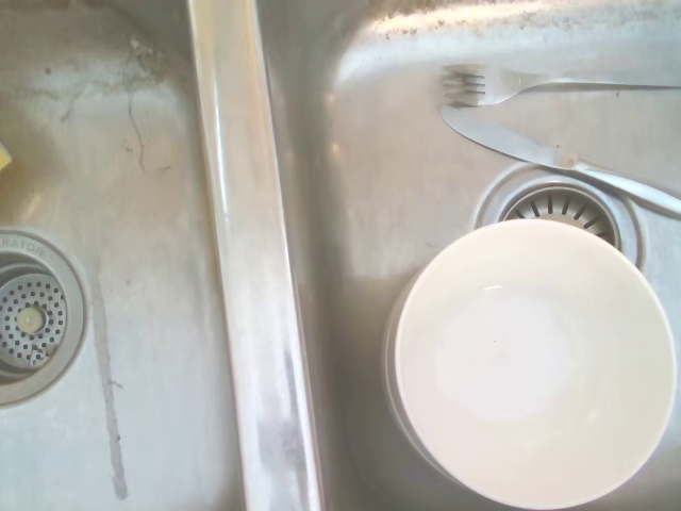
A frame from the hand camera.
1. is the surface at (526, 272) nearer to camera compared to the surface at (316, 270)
yes
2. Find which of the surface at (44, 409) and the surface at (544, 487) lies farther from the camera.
the surface at (44, 409)
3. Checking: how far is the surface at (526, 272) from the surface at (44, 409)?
32.7 cm
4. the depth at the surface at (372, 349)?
44.3 cm
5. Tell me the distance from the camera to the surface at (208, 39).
25.9 cm
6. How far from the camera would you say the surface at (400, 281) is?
44.8 cm
